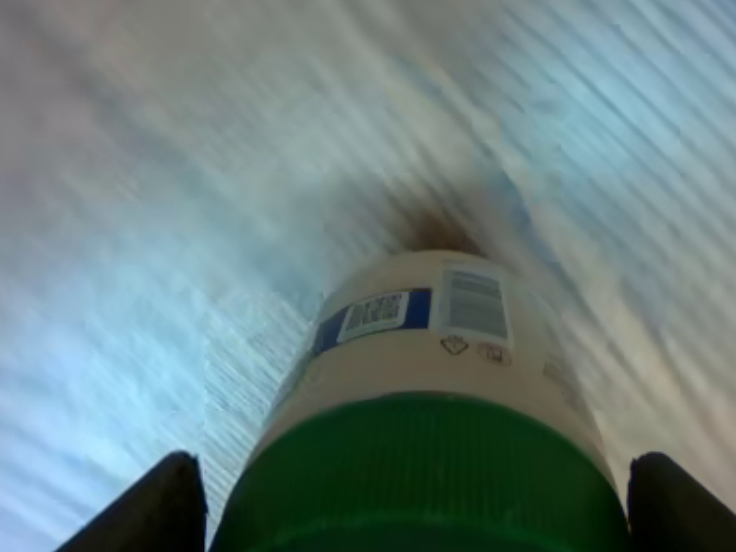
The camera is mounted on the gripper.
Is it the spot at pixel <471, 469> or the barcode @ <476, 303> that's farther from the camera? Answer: That would be the barcode @ <476, 303>.
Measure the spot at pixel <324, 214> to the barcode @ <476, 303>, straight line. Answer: Close to 82 mm.
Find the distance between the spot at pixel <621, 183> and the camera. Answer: Somewhere near 170 mm.
